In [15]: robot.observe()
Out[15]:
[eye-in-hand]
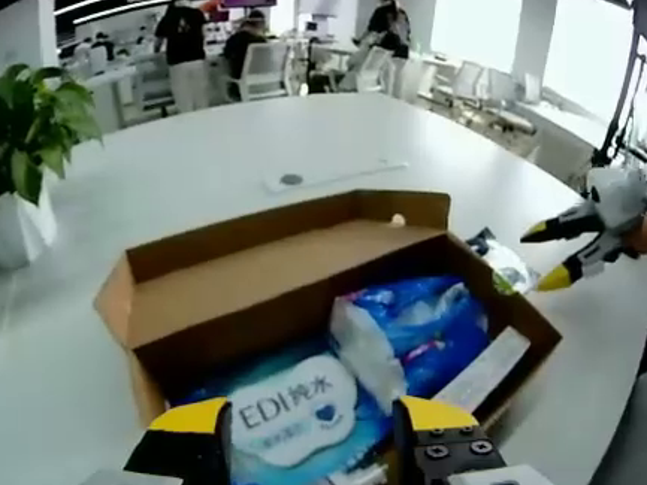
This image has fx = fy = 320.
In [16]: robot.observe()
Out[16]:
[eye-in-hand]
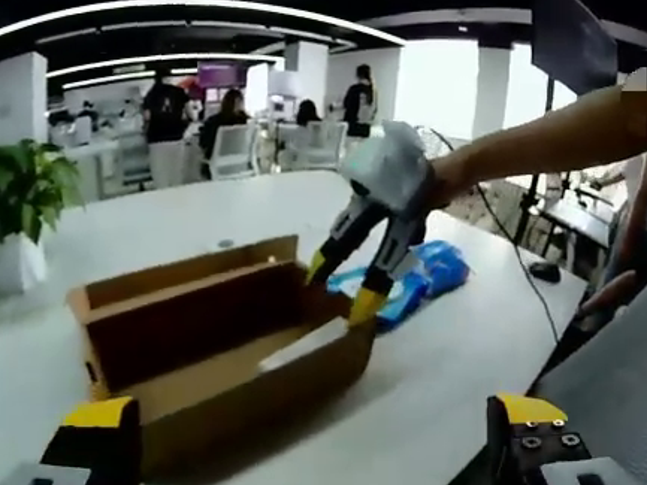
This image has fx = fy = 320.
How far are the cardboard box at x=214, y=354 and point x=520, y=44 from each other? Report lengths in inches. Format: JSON {"estimate_in": 220.7}
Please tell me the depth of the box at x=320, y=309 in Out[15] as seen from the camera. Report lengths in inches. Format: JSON {"estimate_in": 9.9}
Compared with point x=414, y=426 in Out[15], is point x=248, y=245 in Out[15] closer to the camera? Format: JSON {"estimate": false}
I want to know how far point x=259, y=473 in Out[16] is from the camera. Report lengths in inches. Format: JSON {"estimate_in": 9.0}
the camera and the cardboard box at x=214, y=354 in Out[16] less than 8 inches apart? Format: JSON {"estimate": false}
